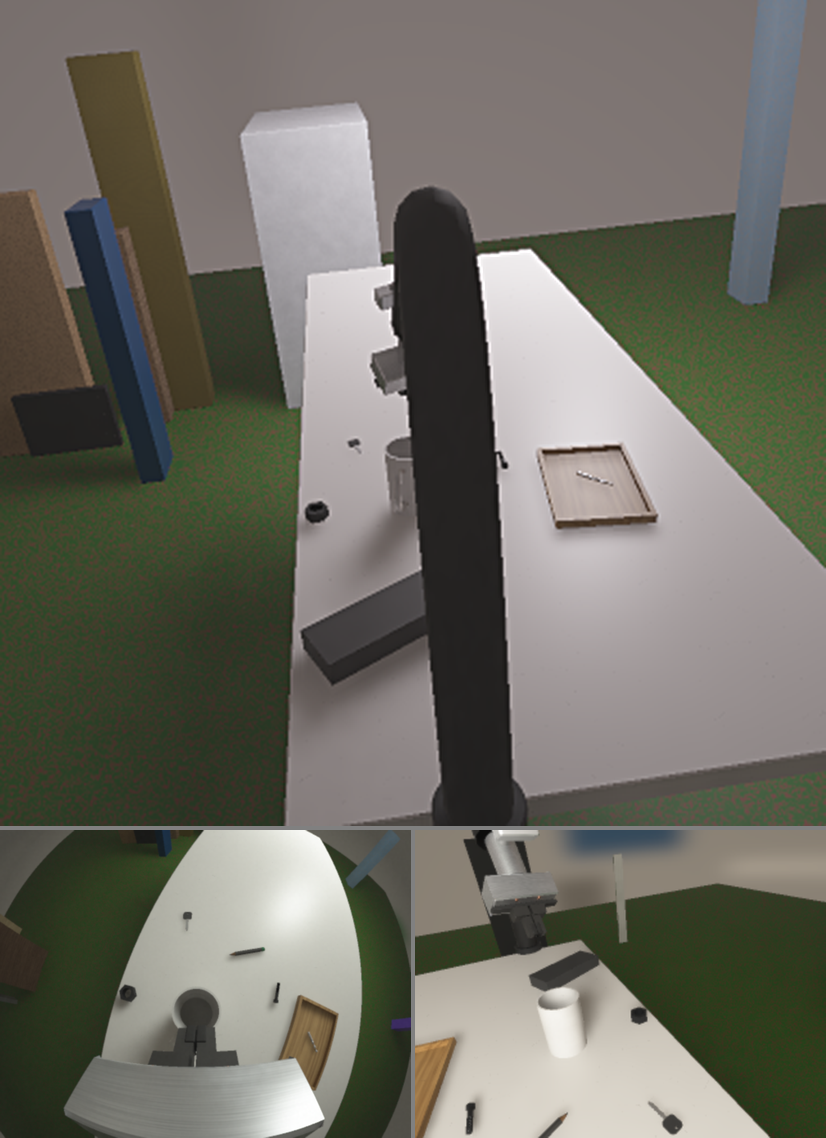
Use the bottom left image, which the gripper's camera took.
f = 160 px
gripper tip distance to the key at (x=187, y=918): 31.5 centimetres.
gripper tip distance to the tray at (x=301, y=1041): 31.9 centimetres.
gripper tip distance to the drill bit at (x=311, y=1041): 34.0 centimetres.
